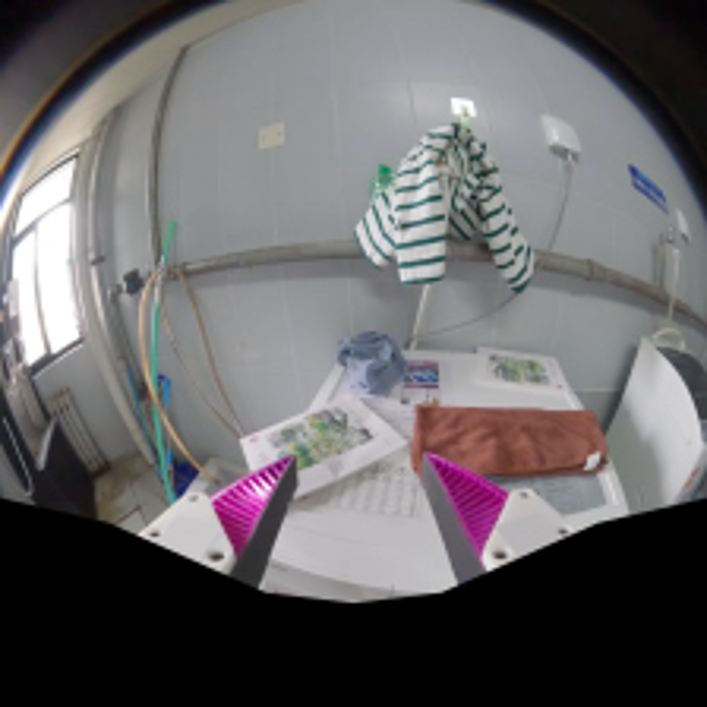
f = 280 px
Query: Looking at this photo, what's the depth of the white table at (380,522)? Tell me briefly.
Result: Looks like 30.2 cm.
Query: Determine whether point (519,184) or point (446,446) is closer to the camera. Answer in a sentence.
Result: Point (446,446) is the nearer one.
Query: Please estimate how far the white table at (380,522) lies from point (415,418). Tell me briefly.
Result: About 22.2 cm apart.
